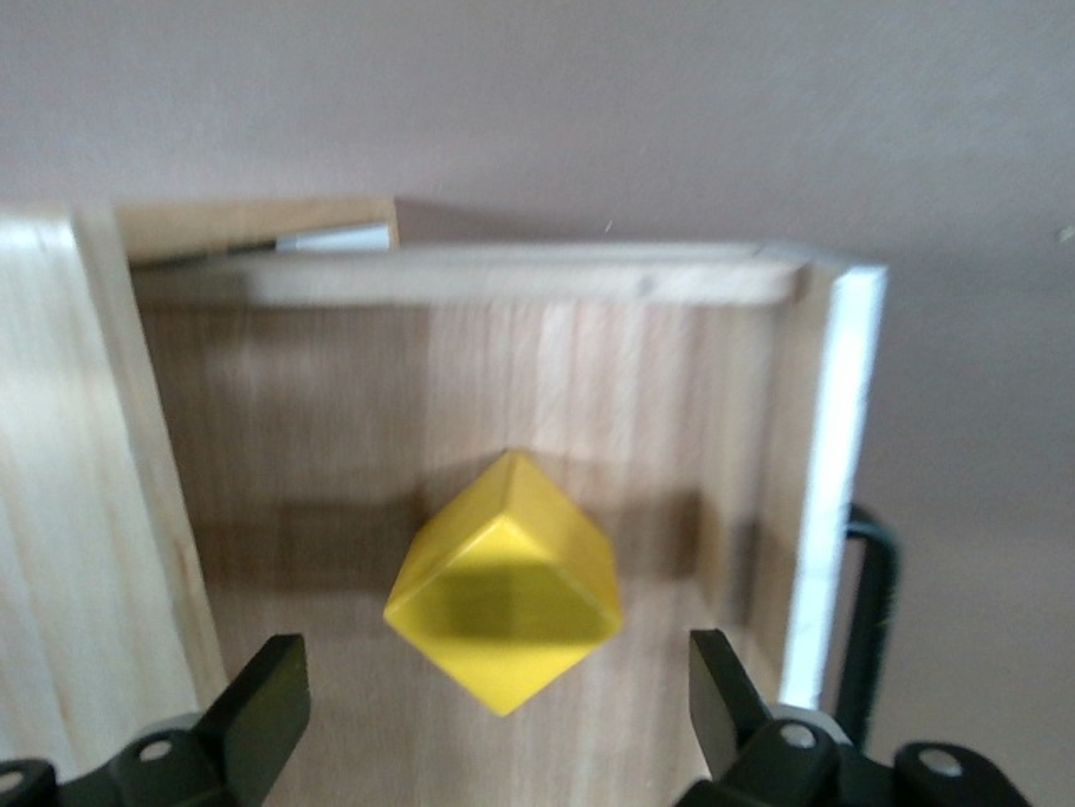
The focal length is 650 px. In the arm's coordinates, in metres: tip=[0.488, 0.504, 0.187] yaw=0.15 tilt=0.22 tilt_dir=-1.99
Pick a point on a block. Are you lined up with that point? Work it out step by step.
Block: at (503, 579)
Spot straight below the gripper: (504, 621)
Gap right in the picture ~ 0.000 m
Gap up in the picture ~ 0.013 m
Picture right, in the arm's axes = (cos(yaw), sin(yaw)) = (cos(0.15), sin(0.15)) = (0.989, 0.149)
Picture up, in the arm's axes = (-sin(yaw), cos(yaw)) = (-0.149, 0.989)
Move = gap right * picture right + gap up * picture up = 0.000 * (0.989, 0.149) + 0.013 * (-0.149, 0.989) = (-0.002, 0.013) m
New position = tip + move = (0.488, 0.504) + (-0.002, 0.013) = (0.486, 0.517) m
Distance to move = sqrt((-0.002)**2 + 0.013**2) = 0.013 m
Lined up (within 0.02 m)? 0.013 < 0.02, so yes
